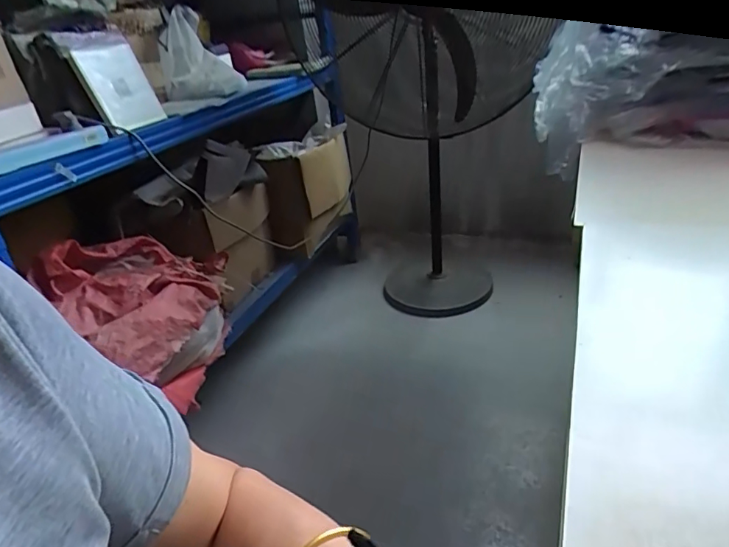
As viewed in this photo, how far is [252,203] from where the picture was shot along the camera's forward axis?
1452 millimetres

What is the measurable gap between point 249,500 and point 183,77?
48.34 inches

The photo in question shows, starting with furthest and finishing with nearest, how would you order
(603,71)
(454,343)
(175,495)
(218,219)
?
(454,343), (218,219), (603,71), (175,495)

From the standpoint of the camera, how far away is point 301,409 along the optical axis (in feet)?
6.68

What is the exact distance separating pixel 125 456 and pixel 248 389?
2039 millimetres

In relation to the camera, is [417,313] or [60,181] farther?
[417,313]

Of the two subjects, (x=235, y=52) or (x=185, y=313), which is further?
(x=235, y=52)

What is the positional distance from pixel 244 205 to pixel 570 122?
2.908 feet

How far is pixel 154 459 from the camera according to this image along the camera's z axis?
253 millimetres

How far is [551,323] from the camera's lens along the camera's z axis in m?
1.65

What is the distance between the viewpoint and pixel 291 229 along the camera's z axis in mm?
1514

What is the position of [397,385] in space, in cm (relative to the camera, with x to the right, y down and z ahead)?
(12.6, 43.1, 193.2)

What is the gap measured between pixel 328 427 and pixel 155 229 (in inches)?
44.25

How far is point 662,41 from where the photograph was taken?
0.93 meters

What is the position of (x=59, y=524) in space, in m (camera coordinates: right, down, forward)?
(-0.112, 0.092, 0.184)

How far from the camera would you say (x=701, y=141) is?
91.9 centimetres

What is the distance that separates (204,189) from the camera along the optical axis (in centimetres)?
124.9

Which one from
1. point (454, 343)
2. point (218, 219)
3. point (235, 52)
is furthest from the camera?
point (454, 343)

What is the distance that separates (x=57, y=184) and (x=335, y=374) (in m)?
1.37

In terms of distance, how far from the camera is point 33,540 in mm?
175

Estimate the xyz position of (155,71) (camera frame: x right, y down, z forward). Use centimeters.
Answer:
(-50.7, -48.9, 122.0)

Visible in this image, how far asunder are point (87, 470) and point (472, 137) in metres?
1.52

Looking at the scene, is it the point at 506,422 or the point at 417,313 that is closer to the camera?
the point at 506,422
